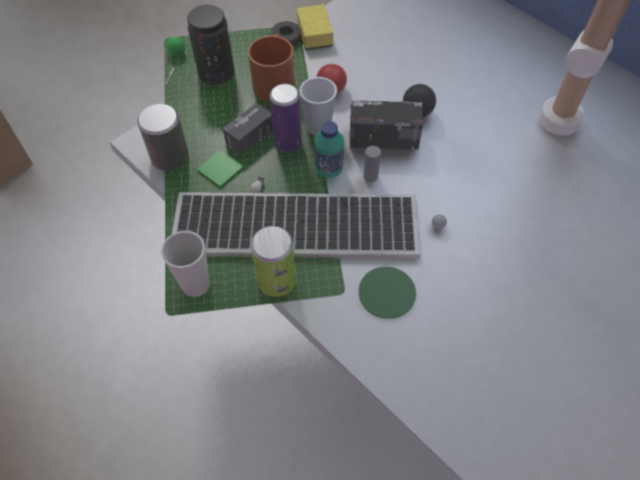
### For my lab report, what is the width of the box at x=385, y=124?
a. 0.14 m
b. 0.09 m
b.

